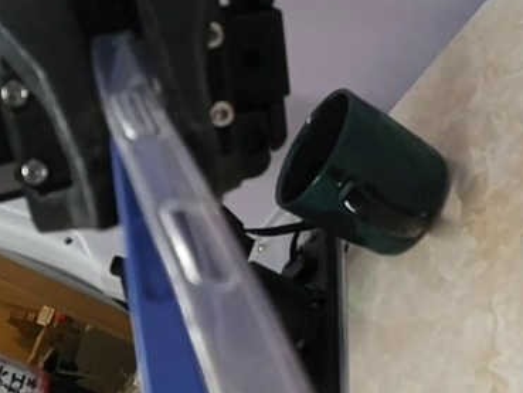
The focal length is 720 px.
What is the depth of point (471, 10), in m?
0.56
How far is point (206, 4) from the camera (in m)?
0.16
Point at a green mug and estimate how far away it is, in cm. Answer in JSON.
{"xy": [363, 176], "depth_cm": 43.3}
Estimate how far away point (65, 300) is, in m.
1.63
